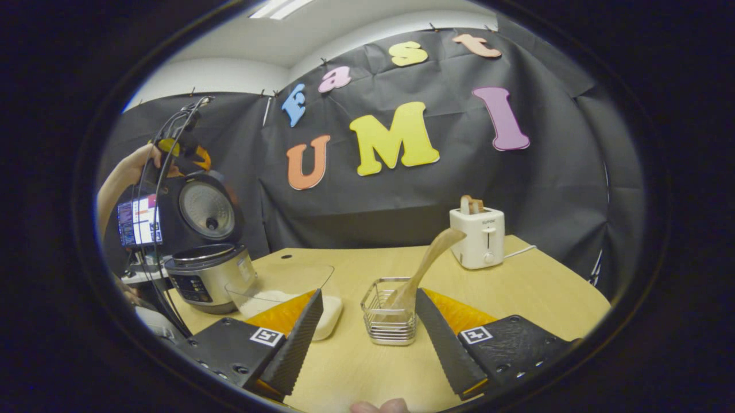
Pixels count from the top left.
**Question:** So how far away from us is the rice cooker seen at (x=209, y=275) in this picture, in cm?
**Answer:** Approximately 28.0cm

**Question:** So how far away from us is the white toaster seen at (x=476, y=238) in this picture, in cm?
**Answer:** Approximately 42.4cm

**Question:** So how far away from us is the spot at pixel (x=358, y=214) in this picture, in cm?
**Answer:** Approximately 83.4cm

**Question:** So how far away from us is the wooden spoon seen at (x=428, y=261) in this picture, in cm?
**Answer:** Approximately 22.7cm

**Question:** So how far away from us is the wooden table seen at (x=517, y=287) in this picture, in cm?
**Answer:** Approximately 30.1cm

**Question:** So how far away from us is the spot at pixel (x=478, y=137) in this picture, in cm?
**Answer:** Approximately 53.0cm

